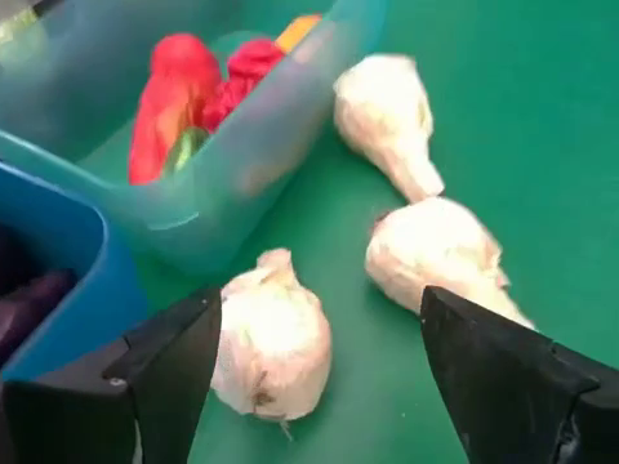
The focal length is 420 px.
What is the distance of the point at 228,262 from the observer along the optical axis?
0.574 ft

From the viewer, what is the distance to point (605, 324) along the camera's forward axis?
0.509ft

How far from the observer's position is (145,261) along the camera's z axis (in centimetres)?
17.9

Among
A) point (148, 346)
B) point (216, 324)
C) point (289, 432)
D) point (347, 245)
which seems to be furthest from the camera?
point (347, 245)

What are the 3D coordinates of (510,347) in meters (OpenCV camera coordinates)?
(0.035, 0.021, 0.077)

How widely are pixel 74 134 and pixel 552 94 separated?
251mm

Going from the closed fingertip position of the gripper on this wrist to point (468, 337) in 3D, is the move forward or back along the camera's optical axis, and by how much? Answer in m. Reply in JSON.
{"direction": "back", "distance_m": 0.027}

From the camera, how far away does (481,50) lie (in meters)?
0.26

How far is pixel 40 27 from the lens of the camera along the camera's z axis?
0.18 metres

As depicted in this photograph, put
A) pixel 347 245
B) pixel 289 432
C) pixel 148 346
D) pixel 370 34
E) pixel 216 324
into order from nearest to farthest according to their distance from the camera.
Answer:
pixel 148 346, pixel 216 324, pixel 289 432, pixel 347 245, pixel 370 34

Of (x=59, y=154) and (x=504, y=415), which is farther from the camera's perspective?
(x=59, y=154)

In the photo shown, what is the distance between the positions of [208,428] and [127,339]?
0.268ft

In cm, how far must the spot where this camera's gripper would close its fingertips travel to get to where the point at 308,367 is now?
2.4

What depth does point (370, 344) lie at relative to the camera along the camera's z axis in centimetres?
15.4

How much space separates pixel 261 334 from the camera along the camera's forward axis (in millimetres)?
122

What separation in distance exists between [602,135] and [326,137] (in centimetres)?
13.0

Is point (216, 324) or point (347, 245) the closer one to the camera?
point (216, 324)

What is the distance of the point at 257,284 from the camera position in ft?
0.45

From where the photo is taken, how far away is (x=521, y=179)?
196 mm

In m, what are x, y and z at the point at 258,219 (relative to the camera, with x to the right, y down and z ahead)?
(-0.023, -0.005, 0.182)

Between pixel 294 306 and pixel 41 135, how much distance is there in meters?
0.16

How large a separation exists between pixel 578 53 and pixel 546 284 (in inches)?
6.23

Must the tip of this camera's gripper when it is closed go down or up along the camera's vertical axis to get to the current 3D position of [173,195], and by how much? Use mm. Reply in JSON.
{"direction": "up", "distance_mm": 31}

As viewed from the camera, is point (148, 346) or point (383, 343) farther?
point (383, 343)

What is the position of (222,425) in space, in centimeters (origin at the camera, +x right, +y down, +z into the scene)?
(-3.0, 6.7, 14.0)

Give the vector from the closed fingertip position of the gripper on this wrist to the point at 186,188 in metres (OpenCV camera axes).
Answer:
(-0.038, -0.033, 0.014)
